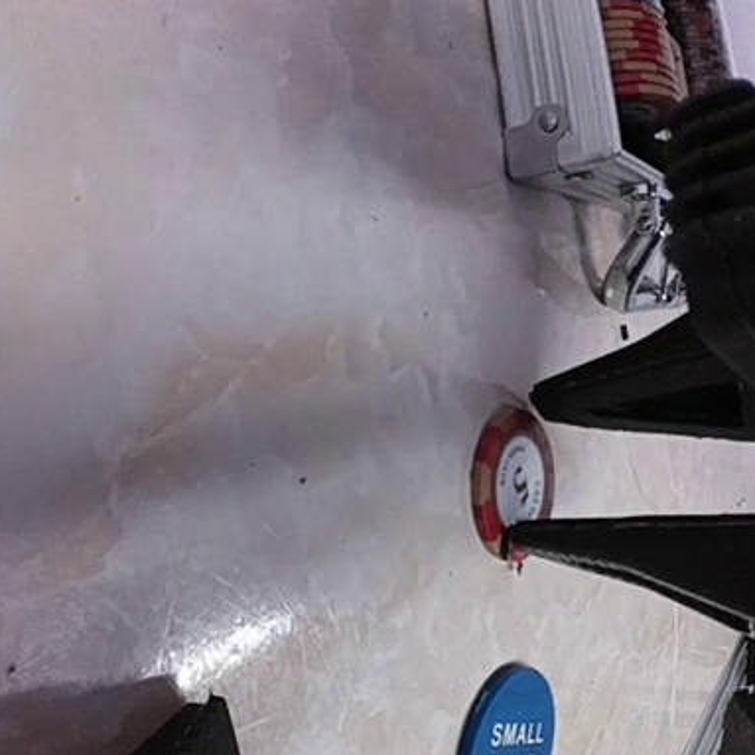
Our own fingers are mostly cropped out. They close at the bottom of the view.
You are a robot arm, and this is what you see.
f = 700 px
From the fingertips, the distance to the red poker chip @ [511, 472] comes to 8.9 centimeters.
